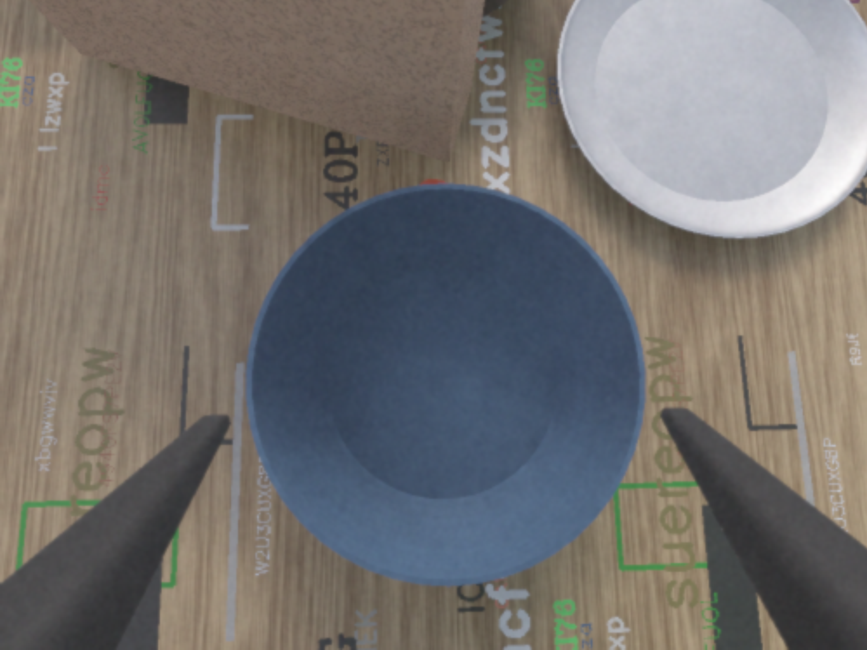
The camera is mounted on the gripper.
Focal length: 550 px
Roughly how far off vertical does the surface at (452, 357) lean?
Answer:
90°
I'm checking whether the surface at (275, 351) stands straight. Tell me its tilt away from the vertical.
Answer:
12°
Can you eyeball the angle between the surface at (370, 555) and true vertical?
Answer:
5°
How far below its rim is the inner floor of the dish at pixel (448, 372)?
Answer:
1.7 in
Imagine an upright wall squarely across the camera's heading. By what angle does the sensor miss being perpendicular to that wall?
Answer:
9°
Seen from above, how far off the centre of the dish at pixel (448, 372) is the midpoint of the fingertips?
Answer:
0.5 in
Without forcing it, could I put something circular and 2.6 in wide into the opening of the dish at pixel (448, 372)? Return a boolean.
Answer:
true
